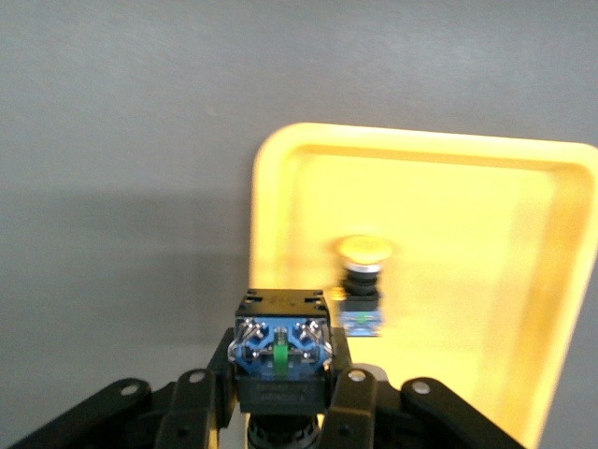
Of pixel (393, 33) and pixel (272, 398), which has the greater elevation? pixel (272, 398)
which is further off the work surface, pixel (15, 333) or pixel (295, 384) pixel (295, 384)
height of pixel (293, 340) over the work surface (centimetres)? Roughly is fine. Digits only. 18
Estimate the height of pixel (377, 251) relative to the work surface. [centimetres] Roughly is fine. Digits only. 3
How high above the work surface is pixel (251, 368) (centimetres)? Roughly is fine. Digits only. 18
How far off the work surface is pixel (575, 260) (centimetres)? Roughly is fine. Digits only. 3
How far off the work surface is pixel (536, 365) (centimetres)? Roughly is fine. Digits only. 2
